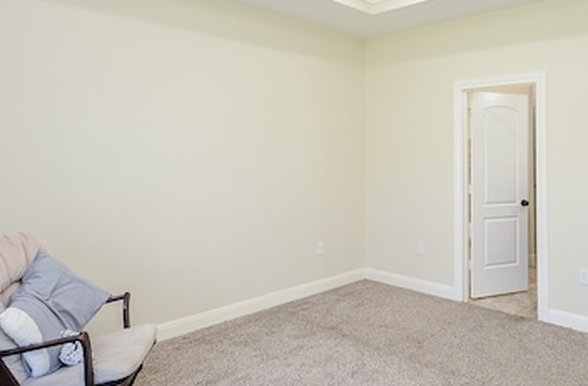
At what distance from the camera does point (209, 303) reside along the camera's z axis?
13.9 ft

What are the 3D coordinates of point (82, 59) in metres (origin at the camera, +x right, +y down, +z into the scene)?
(-1.43, -0.93, 3.52)

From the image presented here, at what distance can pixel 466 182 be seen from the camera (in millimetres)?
4529

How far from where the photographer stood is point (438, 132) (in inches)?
184

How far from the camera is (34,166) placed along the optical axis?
11.1 feet

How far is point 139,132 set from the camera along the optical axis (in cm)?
379

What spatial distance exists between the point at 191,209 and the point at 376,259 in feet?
7.40

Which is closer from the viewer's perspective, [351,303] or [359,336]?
[359,336]

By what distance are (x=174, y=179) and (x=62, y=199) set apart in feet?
2.60

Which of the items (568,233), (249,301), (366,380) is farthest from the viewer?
(249,301)

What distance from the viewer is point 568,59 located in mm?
3615

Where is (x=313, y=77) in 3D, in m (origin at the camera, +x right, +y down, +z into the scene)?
(0.22, -1.18, 4.85)

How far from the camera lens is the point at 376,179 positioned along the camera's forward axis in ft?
17.4

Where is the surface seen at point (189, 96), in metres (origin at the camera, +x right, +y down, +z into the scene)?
(-0.82, -0.80, 4.03)

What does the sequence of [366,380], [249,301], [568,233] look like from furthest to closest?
1. [249,301]
2. [568,233]
3. [366,380]

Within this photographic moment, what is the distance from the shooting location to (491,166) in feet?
15.1

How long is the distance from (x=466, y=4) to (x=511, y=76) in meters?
0.76

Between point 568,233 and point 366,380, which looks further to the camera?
point 568,233

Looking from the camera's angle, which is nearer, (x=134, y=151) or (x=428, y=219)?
(x=134, y=151)

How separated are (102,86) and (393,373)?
9.29 feet

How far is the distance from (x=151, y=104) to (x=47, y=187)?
36.1 inches

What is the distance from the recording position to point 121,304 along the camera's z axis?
149 inches

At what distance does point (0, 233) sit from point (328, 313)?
8.25 ft
